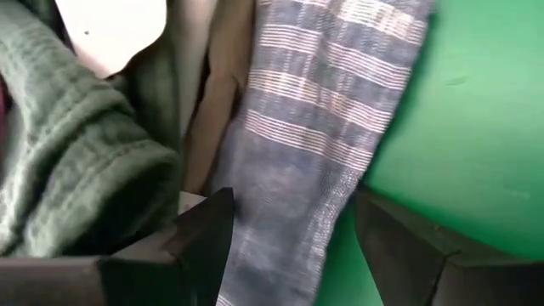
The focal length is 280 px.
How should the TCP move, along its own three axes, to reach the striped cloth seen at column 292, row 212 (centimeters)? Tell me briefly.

Move 0.2 centimetres to the left, 0.2 centimetres down and 0.5 centimetres back.

